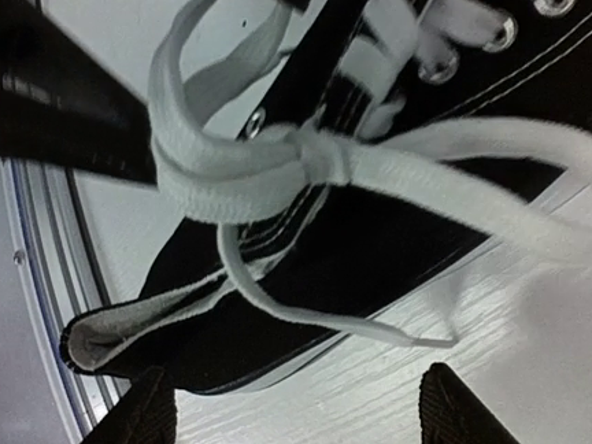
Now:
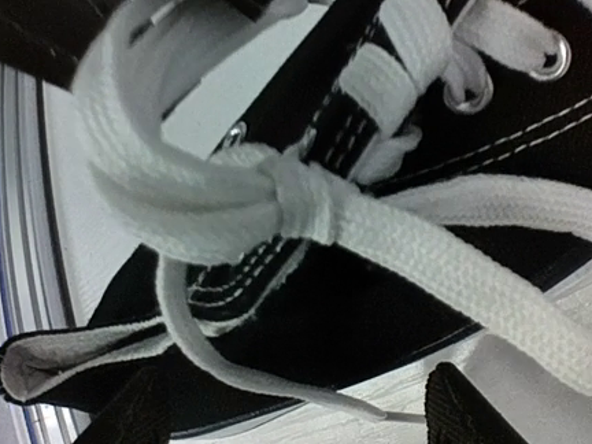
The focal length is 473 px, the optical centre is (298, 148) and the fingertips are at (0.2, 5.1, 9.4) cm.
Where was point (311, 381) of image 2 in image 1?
[346, 312]
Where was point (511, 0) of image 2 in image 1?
out of view
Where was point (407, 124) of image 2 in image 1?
[393, 93]
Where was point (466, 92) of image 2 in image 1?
[436, 66]
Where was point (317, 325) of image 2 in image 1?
[339, 262]
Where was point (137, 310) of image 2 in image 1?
[183, 276]
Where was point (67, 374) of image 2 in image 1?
[129, 341]
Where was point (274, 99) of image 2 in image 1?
[285, 88]
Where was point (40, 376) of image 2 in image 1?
[101, 349]
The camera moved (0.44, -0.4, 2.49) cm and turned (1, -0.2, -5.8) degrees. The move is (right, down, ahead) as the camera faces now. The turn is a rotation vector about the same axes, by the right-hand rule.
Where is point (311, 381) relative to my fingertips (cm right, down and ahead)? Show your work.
In image 1: (346, 312)
Lens distortion: too large to triangulate
Depth by eye ≈ 9.5 cm
Right of the camera ≈ 0.3 cm
Down from the camera ≈ 5.1 cm
From the fingertips = (right, down, depth) − fingertips = (0.3, 5.1, 9.5) − (0.2, 5.1, 9.4) = (0.1, 0.0, 0.1) cm
Between the fingers? yes
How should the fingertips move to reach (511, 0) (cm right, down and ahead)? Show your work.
In image 1: out of view, so can't triangulate
Depth by eye ≈ 7.5 cm
Right of the camera ≈ 3.8 cm
Down from the camera ≈ -2.6 cm
From the fingertips = (right, down, depth) − fingertips = (3.8, -2.6, 7.5) − (0.2, 5.1, 9.4) = (3.6, -7.7, -1.9) cm
Between the fingers? no
